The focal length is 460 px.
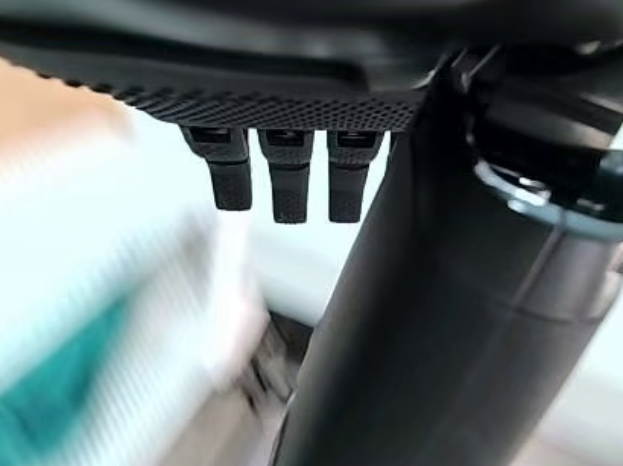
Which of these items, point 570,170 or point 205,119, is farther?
point 205,119

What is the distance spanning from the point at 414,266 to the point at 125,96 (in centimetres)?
5.0

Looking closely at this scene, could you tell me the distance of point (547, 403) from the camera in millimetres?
68

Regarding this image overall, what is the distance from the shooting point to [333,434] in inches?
3.08

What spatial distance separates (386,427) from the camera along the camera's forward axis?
7.2 cm

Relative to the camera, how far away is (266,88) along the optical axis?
67 mm

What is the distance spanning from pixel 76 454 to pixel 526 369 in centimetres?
49.2

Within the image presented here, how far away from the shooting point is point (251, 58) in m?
0.059

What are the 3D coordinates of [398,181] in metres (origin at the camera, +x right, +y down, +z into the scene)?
(0.013, -0.007, 0.066)

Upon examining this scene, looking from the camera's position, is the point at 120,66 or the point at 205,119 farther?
the point at 205,119

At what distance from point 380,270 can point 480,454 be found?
33 mm

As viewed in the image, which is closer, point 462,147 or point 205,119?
point 462,147

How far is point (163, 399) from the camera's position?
0.509 meters

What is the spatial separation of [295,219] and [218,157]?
0.058m

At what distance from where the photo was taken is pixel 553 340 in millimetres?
61

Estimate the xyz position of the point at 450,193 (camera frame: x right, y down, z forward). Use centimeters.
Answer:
(1.8, -0.5, 5.8)

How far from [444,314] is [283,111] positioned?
4.2 cm

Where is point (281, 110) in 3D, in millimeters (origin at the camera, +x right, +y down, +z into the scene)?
(-5, -21, 78)

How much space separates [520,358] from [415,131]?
1.36 inches

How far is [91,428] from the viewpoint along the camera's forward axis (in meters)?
0.465

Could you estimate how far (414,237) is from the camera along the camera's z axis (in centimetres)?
6.3
